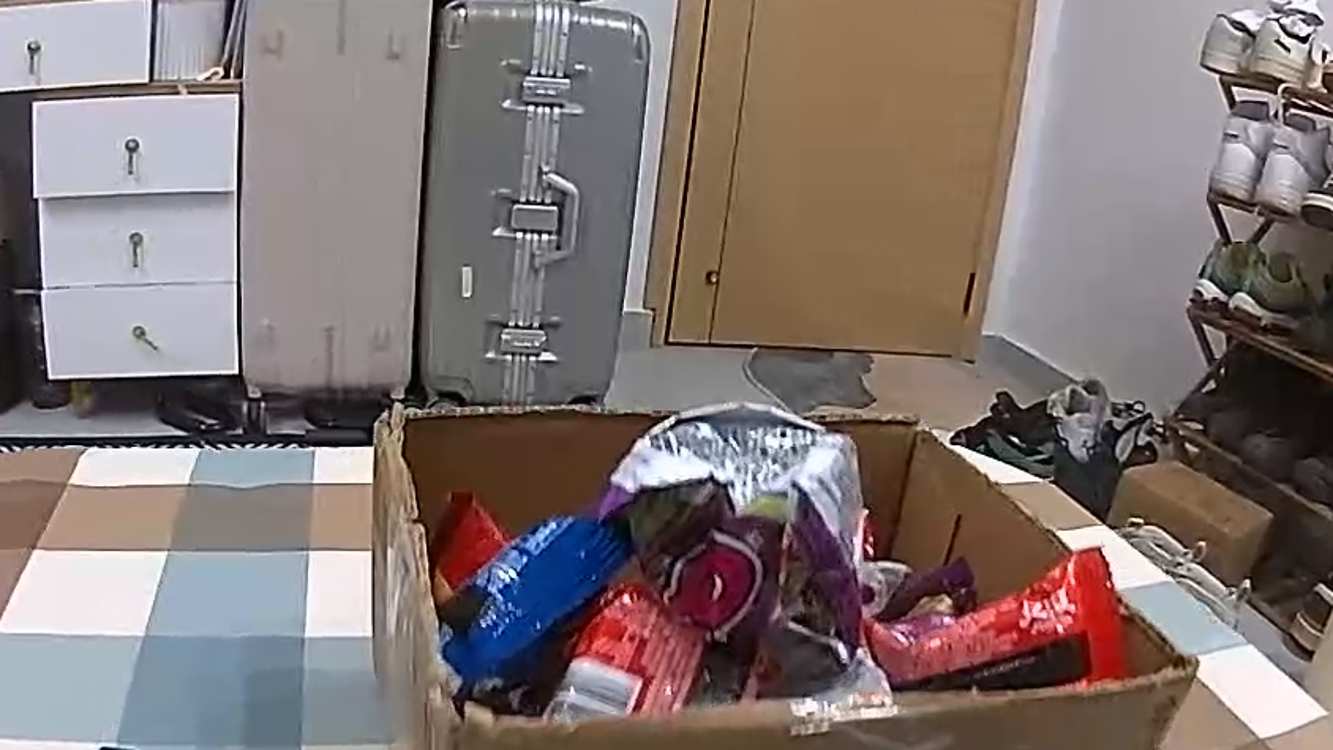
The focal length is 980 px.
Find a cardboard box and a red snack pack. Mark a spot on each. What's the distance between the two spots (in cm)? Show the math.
Cardboard box: at (1174, 496), depth ≈ 158.8 cm
Red snack pack: at (640, 660), depth ≈ 25.3 cm
Gap in the image plane ≈ 111.4 cm
Depth gap = 158.8 - 25.3 = 133.5 cm
Distance = sqrt(gap in the image plane^2 + depth gap^2) = sqrt(111.4^2 + 133.5^2) = 173.9 cm
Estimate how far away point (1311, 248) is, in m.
1.522
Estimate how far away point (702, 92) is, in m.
2.414
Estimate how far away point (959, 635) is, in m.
0.287
